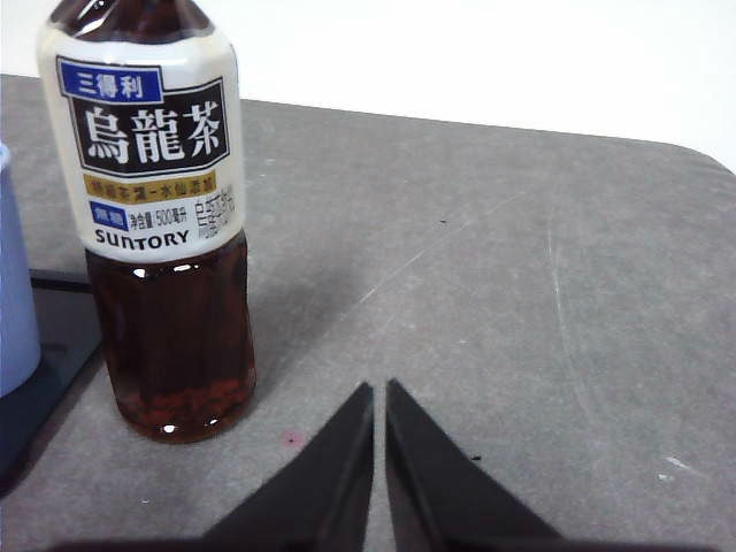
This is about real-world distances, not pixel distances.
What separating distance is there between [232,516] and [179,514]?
168 millimetres

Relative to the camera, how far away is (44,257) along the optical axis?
345 millimetres

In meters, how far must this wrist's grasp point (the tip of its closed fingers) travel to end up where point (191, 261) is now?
0.10

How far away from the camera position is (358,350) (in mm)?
306

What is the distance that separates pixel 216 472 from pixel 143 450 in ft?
0.12

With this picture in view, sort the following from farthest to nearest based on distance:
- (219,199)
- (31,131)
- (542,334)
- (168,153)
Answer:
(31,131) > (542,334) > (219,199) > (168,153)

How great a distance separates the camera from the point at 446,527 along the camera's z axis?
0.07m

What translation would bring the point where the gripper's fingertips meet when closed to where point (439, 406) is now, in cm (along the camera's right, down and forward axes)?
(3.2, 4.1, 15.4)

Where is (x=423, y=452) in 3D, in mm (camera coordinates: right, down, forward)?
(8, 30, 87)

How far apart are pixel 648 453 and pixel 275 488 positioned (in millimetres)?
249

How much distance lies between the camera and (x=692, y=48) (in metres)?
0.63

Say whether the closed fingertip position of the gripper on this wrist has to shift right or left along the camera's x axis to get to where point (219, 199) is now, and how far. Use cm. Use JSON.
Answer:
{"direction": "left", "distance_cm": 5.9}

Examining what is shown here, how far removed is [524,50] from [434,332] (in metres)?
0.47

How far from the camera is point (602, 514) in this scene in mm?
234

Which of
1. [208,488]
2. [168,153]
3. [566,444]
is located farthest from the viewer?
[566,444]

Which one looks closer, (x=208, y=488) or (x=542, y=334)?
(x=208, y=488)

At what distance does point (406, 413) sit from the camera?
103 millimetres

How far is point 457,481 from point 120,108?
14.4 cm

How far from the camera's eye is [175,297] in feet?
0.66

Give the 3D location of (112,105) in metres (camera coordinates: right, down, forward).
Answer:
(-0.079, -0.051, 0.156)

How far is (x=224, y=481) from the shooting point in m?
0.23

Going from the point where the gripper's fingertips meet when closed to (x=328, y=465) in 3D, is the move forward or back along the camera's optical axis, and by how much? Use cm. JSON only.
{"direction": "back", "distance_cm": 4.0}

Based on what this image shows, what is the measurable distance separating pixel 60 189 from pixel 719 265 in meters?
0.55

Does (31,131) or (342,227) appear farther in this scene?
(31,131)

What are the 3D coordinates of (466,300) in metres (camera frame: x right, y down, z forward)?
(0.062, 0.019, 0.359)

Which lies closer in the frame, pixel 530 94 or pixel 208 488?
pixel 208 488

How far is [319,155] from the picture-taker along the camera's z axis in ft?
1.78
